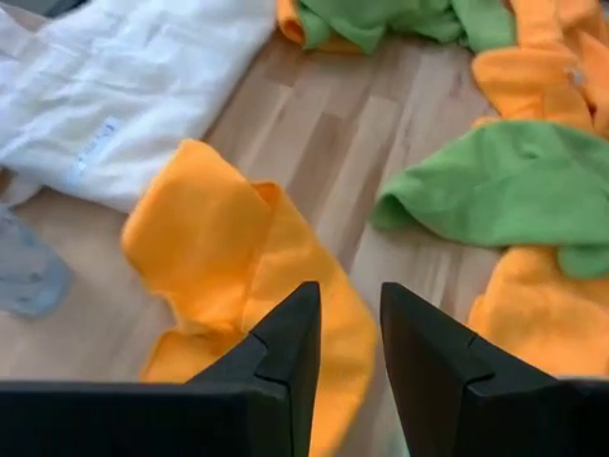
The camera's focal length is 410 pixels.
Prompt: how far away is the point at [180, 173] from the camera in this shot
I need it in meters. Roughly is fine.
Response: 0.33 meters

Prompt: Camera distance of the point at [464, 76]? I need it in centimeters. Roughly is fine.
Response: 51 centimeters

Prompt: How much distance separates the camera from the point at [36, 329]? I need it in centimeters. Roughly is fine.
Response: 34 centimeters

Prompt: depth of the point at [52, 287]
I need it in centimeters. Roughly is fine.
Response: 33 centimeters

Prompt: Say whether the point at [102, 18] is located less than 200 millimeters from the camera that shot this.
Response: no

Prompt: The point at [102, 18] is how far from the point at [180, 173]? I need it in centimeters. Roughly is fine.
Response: 24 centimeters

